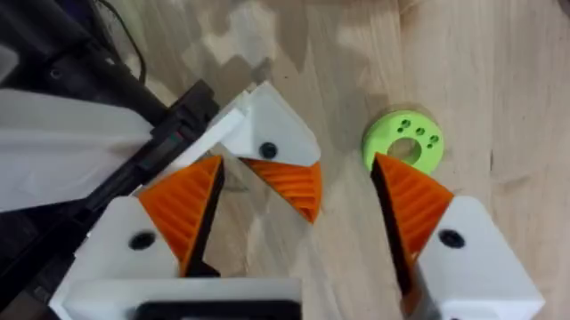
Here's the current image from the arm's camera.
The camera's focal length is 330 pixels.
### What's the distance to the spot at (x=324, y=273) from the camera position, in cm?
47.7 cm

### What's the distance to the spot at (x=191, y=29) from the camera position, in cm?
33.5 cm

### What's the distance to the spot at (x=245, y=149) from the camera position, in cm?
19.7 cm

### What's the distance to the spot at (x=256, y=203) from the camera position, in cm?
42.6 cm

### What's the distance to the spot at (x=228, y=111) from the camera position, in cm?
17.6 cm

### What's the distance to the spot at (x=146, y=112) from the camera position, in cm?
19.2 cm

